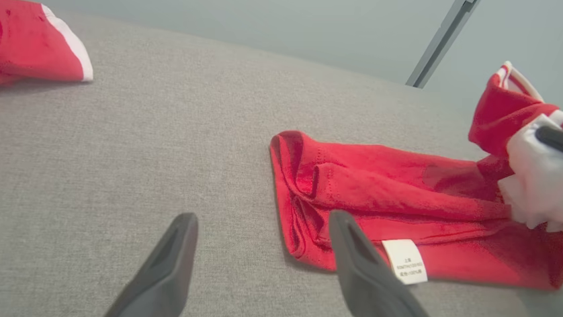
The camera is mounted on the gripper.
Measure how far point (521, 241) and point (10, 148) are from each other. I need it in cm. Roughly 39.0 centimetres.
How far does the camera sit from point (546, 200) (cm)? Roughly 22.8 centimetres.
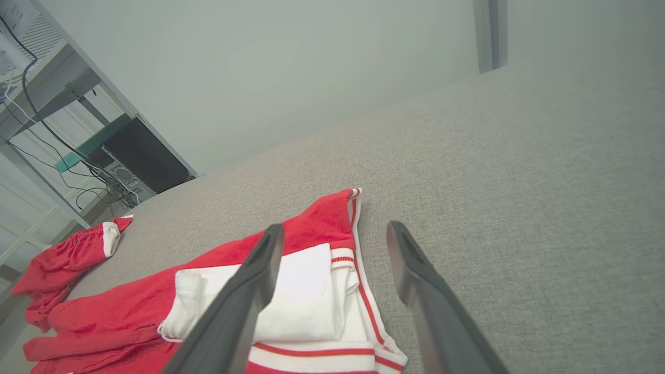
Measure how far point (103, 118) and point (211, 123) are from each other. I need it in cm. Roughly 119.7 centimetres.
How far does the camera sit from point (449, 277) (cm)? Roughly 16.7 centimetres.
